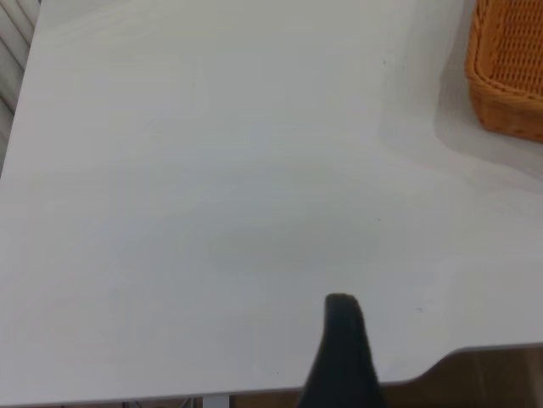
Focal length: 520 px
1. Would you say pixel <83, 128> sits under 0.93 meters away from the camera?
A. Yes
B. No
A
2. Depth reading at pixel <496, 276>?
A. 0.485 meters
B. 0.233 meters
A
3. Estimate the distance from the camera to pixel <15, 295>.
A. 0.503 meters
B. 0.798 meters
A
4. distance pixel <140, 237> and pixel <248, 269>
A. 0.116 meters
B. 0.074 meters
A
5. Tell me the distance between pixel <496, 276> and pixel <422, 252>.
A. 0.148 meters
B. 0.320 meters
C. 0.692 meters
D. 0.068 meters
D
6. Please report the distance between the lens and pixel <422, 252>.
A. 0.954 meters
B. 0.500 meters
B
